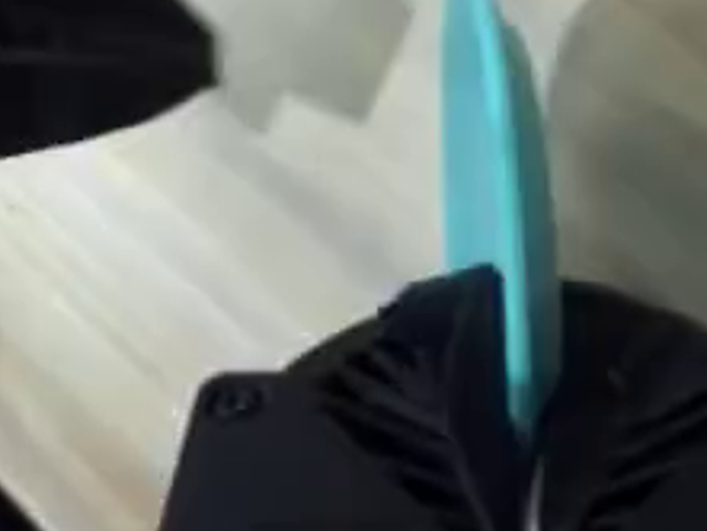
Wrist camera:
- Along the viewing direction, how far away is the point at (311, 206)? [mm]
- Around 352 mm
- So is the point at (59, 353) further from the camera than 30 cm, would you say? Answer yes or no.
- Yes
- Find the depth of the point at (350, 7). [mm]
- Around 321 mm
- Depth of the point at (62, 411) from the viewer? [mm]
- Around 461 mm
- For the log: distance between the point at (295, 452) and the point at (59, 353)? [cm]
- Around 32 cm
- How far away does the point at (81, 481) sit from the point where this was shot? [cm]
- Around 47 cm
